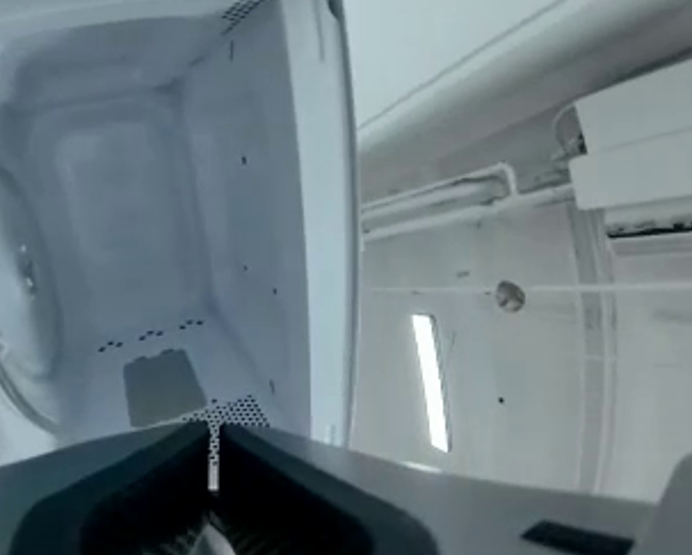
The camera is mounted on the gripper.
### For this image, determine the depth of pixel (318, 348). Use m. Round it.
0.2 meters

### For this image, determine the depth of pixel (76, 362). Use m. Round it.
0.3 meters

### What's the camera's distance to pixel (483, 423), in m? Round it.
3.6 meters

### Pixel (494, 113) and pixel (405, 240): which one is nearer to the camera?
Pixel (494, 113)

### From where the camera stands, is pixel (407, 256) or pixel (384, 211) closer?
Pixel (384, 211)

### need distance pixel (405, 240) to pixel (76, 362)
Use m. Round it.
3.8 meters

